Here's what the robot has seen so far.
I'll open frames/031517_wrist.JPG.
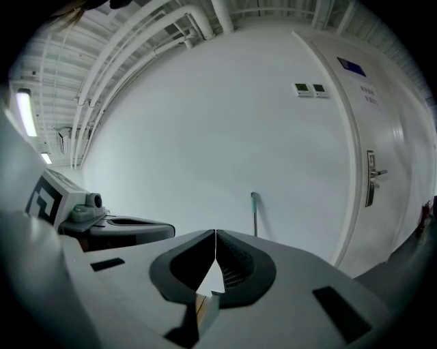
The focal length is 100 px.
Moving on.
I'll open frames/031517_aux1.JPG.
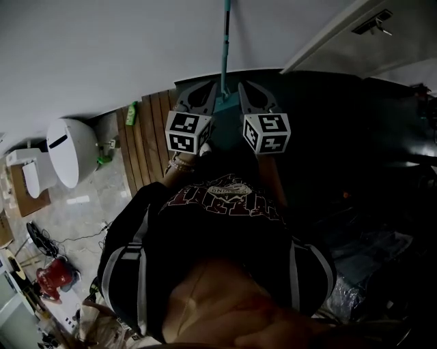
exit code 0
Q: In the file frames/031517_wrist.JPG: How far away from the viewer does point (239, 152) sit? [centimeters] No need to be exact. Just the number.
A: 48
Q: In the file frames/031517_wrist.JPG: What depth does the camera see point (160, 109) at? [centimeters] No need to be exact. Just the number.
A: 61
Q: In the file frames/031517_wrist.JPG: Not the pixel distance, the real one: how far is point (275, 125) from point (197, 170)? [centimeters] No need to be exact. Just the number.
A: 45
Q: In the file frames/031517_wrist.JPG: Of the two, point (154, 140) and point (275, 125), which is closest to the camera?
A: point (275, 125)
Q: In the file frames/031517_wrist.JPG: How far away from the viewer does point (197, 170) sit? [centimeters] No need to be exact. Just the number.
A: 56
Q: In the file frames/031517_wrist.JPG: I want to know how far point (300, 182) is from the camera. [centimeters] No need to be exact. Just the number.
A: 41
